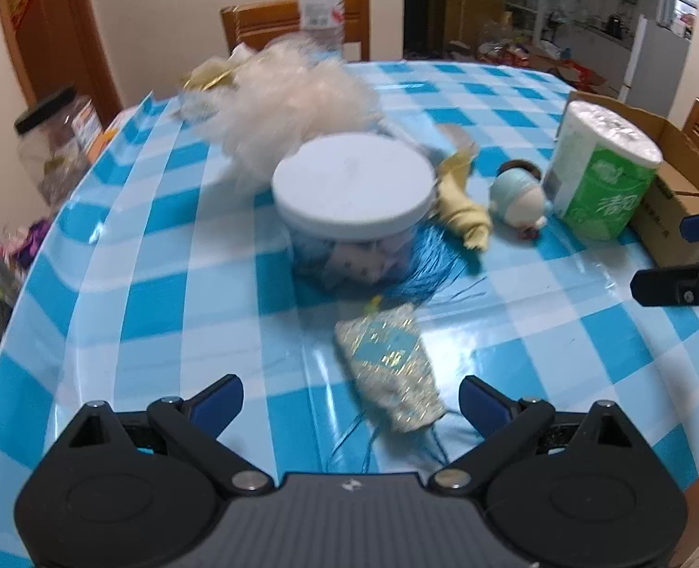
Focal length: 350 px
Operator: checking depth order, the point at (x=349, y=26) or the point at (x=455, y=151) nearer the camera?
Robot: the point at (x=455, y=151)
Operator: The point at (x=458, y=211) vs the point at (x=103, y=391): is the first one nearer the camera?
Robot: nope
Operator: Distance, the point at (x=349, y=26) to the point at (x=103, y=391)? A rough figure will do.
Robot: about 0.94m
